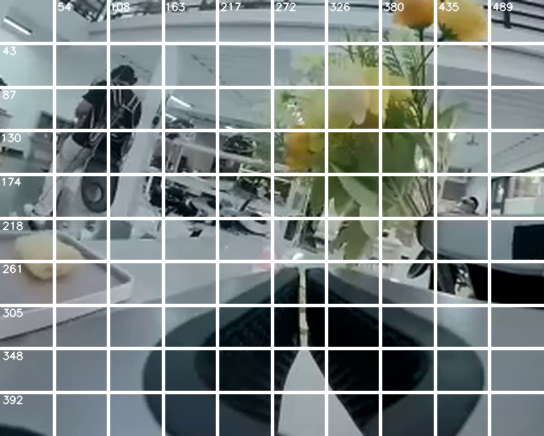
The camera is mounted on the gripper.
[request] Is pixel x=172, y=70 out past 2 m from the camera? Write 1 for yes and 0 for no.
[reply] 1
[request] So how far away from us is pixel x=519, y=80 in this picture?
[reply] Roughly 1.62 m.
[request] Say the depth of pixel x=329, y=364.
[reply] That's 0.10 m.
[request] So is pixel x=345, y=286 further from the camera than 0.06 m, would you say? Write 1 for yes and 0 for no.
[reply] 1
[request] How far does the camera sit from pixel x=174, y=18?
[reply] 2.79 m.
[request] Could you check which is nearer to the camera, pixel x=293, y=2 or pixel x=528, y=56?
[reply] Pretty sure it's pixel x=528, y=56.
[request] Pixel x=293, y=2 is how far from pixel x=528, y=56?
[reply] About 2.57 m.
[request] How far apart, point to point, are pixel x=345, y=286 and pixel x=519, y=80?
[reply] That's roughly 2.86 m.
